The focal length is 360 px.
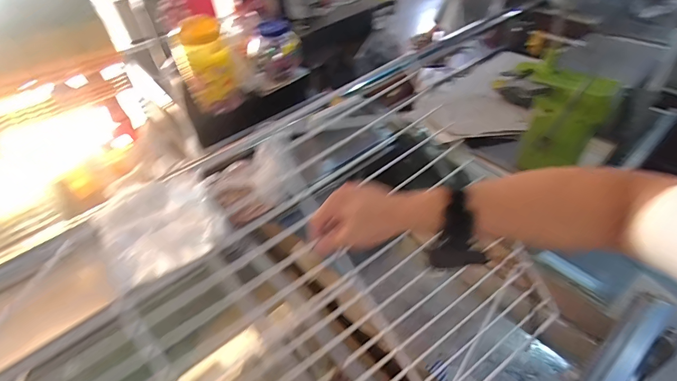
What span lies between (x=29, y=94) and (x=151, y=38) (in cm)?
48.7

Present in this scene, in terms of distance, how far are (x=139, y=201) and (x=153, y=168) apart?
29.1 centimetres

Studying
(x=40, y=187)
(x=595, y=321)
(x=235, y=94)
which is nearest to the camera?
(x=595, y=321)

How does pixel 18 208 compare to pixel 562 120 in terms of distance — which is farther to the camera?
pixel 18 208

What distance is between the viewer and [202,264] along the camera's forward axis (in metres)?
0.845

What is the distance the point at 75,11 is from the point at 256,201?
119.5cm

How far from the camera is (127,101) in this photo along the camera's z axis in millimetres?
1496

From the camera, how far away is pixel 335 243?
462 millimetres

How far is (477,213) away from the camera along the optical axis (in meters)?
0.408

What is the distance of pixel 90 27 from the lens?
4.733ft

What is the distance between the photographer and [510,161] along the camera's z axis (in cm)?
114.6

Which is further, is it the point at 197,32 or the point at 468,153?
the point at 468,153

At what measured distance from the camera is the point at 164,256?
2.762 ft

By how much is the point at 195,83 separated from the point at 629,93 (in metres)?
1.312

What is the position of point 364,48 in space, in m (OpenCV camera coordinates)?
(0.173, -0.934, 2.407)

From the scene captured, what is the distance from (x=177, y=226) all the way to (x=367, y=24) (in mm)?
1896

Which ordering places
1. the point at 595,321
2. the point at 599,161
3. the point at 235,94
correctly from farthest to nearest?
the point at 599,161
the point at 235,94
the point at 595,321

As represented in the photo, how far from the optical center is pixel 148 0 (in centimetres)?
128.6

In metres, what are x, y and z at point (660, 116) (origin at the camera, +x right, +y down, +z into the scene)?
(1.261, -0.289, 1.426)

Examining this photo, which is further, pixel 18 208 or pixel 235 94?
pixel 18 208

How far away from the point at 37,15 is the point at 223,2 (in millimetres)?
877

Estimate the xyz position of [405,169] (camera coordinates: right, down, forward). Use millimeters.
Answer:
(215, -69, 1169)

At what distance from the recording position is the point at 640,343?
0.707 metres
